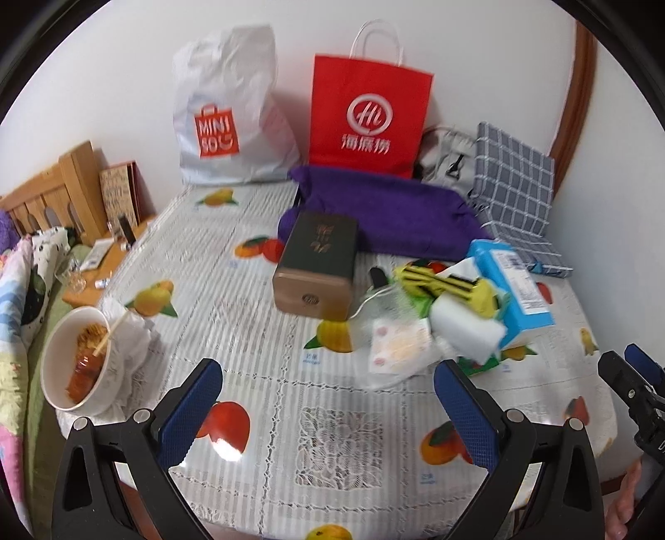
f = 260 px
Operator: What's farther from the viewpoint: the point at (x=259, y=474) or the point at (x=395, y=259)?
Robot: point at (x=395, y=259)
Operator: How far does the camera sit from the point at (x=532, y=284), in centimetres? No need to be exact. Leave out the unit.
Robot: 28
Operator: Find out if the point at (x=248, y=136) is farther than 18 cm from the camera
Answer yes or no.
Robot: yes
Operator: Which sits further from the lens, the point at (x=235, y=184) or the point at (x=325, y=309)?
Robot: point at (x=235, y=184)
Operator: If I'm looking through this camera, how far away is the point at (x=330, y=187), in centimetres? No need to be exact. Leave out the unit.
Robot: 47
